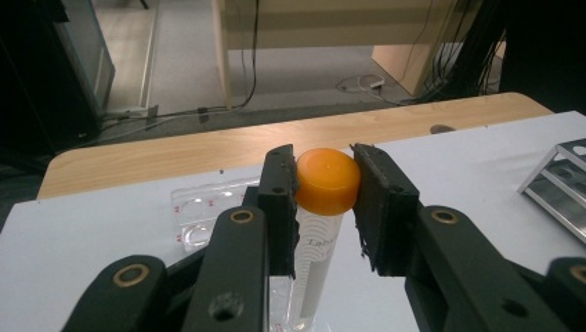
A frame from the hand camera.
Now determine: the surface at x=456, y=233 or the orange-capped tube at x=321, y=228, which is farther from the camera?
The orange-capped tube at x=321, y=228.
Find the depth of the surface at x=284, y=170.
Approximately 89 mm.
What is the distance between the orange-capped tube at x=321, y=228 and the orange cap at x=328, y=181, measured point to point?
Approximately 17 mm.
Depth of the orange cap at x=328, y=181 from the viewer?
Approximately 92 mm.
